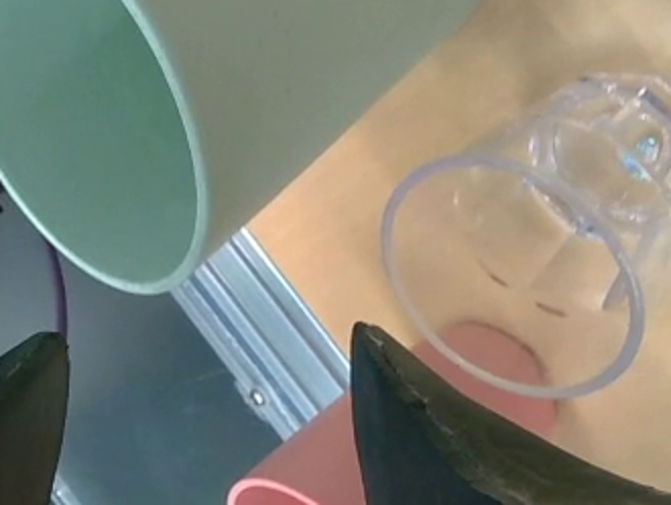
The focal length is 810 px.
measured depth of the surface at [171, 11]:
12.9 cm
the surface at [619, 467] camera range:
28.9 cm
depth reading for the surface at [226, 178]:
14.0 cm
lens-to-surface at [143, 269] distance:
17.5 cm
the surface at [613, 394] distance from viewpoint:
27.3 cm
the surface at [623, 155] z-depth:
19.5 cm
